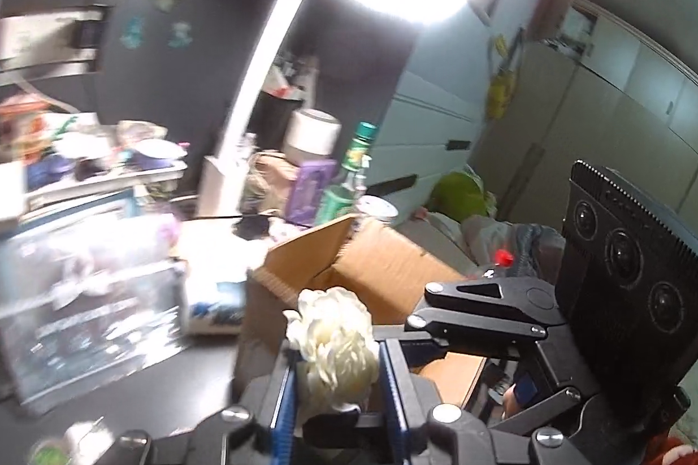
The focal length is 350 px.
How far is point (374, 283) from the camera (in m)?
0.388
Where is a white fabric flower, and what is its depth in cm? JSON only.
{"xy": [330, 329], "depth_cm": 11.9}
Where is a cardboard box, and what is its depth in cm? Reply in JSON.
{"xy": [380, 265], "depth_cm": 38.8}
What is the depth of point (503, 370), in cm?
94.3
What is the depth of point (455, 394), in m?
0.222
